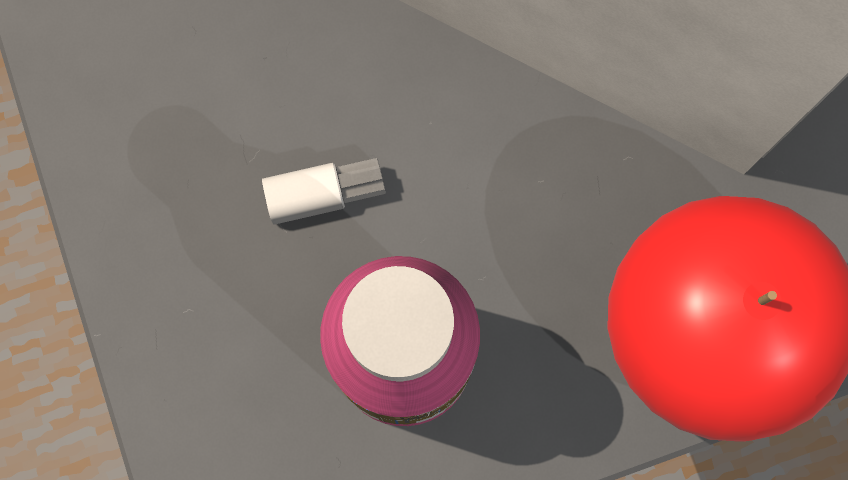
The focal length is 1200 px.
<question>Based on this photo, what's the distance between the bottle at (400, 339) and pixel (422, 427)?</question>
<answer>Approximately 3.8 inches</answer>
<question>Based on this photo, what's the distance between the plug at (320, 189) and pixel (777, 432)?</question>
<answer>Approximately 6.6 inches</answer>
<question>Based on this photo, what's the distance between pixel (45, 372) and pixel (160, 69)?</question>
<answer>Approximately 37.2 inches</answer>
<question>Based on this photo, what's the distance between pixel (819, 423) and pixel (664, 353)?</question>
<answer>Approximately 40.0 inches</answer>
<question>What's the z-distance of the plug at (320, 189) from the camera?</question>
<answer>Approximately 16.2 inches</answer>
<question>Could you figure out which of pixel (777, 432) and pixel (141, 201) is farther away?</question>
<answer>Pixel (141, 201)</answer>
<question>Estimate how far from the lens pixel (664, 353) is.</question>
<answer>Approximately 13.9 inches</answer>
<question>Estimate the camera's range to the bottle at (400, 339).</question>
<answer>Approximately 12.6 inches</answer>
